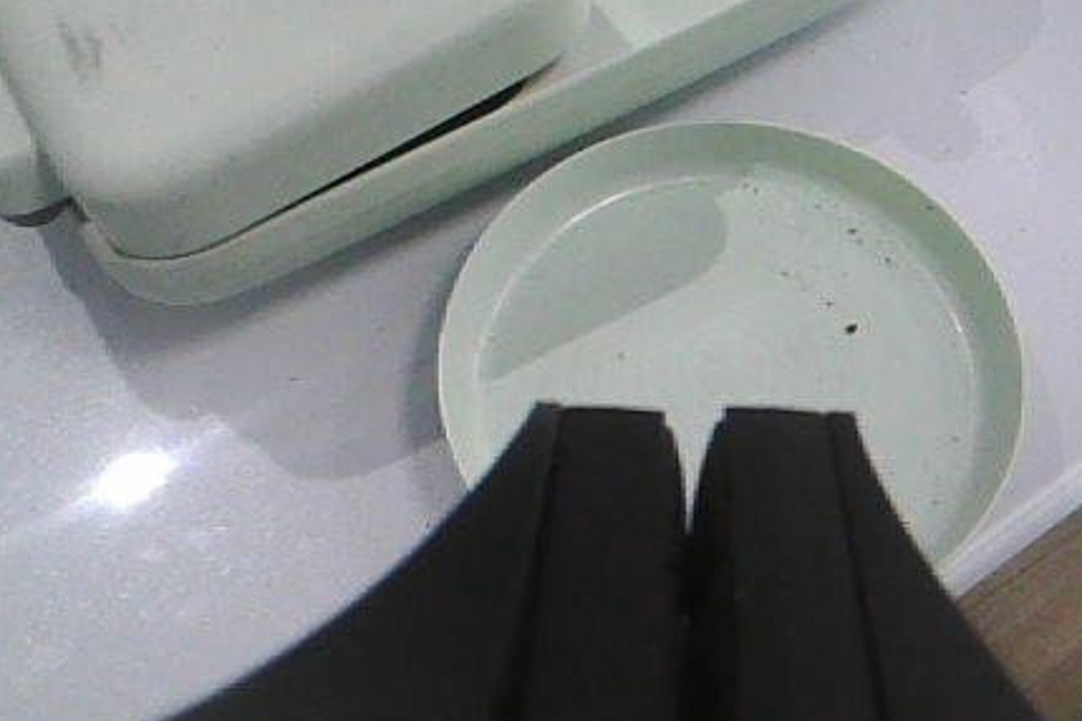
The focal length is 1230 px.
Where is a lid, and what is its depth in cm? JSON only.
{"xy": [689, 273], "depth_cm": 42.6}
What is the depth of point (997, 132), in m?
0.475
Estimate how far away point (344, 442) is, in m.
0.390
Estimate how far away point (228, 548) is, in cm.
37.0
